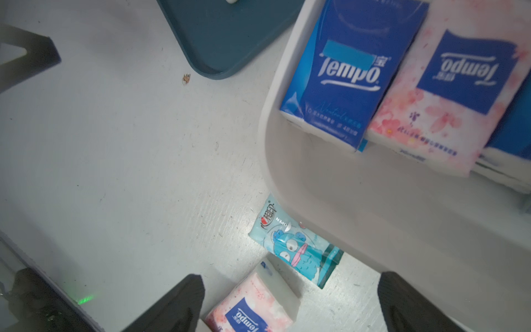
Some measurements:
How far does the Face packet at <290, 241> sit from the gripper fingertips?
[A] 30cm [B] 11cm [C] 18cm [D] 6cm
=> D
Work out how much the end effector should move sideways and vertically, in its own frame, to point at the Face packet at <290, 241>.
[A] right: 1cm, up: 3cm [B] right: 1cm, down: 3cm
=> B
